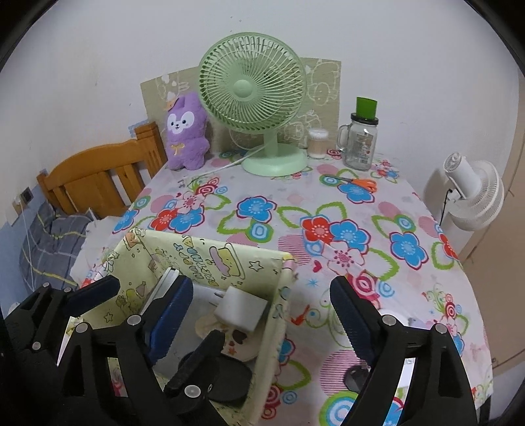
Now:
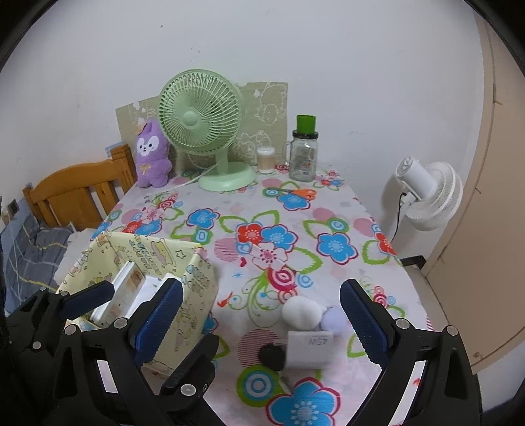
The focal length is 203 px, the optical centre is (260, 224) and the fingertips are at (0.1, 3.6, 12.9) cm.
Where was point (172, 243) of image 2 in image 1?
[244, 251]
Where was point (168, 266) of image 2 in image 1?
[232, 278]
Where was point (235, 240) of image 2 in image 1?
[302, 238]
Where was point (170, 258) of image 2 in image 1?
[237, 268]
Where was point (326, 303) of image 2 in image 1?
[409, 316]
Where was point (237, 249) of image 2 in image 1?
[306, 250]
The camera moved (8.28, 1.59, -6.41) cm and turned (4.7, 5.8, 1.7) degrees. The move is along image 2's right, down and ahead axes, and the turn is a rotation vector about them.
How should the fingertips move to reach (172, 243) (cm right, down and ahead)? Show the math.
Same point in image 1: (244, 251)
Lens distortion: too large to triangulate
Depth ≈ 24.3 cm
Right of the camera ≈ -11.4 cm
Down from the camera ≈ 2.5 cm
Offset = (right, down, depth) - fingertips = (-11.4, 2.5, 24.3) - (0.1, 3.6, 12.9) = (-11.5, -1.1, 11.4) cm
If I closed now, would that point be between the fingertips? no
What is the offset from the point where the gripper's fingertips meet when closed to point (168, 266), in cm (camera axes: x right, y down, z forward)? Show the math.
Same point in image 1: (232, 278)
Lens distortion: too large to triangulate
Depth ≈ 26.7 cm
Right of the camera ≈ -13.3 cm
Down from the camera ≈ 6.1 cm
Offset = (right, down, depth) - fingertips = (-13.3, 6.1, 26.7) - (0.1, 3.6, 12.9) = (-13.4, 2.5, 13.8) cm
If I closed now, would that point be between the fingertips? no
